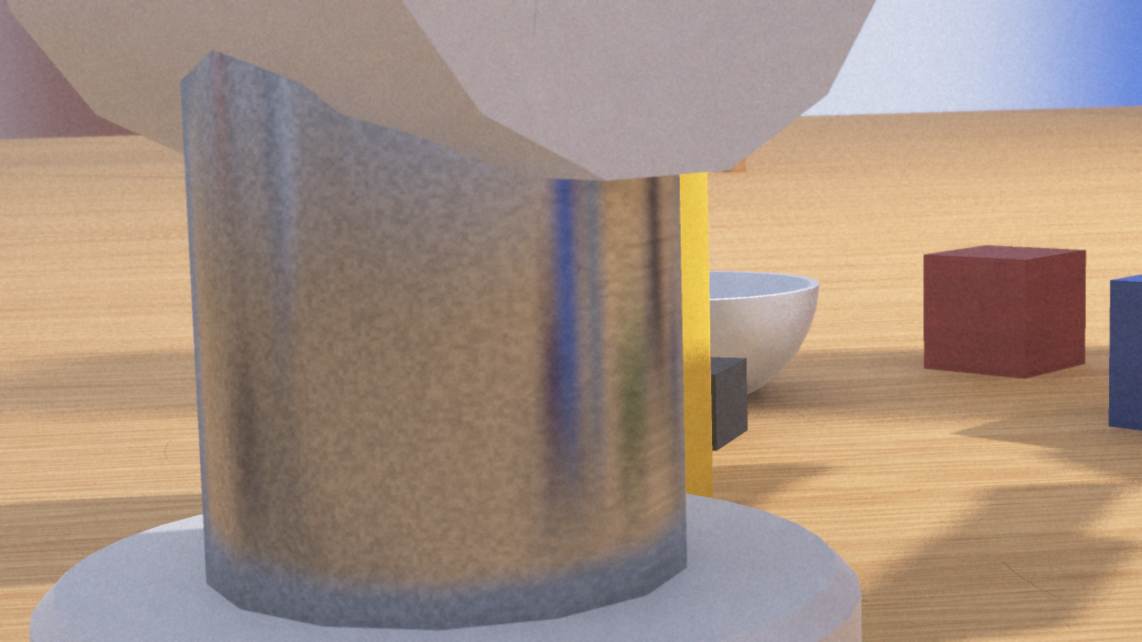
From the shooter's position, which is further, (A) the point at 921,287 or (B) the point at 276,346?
(A) the point at 921,287

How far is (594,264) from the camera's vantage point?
0.287 meters

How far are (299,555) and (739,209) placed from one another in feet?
4.484

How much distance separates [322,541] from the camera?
0.285 meters

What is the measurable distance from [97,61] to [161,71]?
20mm

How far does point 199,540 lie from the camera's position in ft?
1.127

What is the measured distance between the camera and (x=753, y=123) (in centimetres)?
28.2

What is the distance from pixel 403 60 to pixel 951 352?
510mm

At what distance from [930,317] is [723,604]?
0.461m

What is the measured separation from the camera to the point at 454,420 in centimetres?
28.0

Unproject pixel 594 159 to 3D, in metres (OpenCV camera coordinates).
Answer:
(0.003, -0.022, 0.263)

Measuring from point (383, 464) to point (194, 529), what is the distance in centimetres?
8.4

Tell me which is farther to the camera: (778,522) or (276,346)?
(778,522)

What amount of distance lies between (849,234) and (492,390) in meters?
1.099

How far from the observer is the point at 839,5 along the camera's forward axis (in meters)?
0.291

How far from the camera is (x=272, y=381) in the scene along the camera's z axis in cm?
28.8

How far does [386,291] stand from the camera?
0.913 feet

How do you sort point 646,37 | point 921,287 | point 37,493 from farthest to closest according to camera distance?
point 921,287
point 37,493
point 646,37

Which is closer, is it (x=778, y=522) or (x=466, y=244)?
(x=466, y=244)

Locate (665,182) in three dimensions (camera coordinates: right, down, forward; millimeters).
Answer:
(15, -22, 302)

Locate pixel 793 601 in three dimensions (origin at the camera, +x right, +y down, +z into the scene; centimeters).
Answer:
(3.4, 4.3, 29.4)

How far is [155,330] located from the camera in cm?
92.3

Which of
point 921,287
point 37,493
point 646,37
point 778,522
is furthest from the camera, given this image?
point 921,287
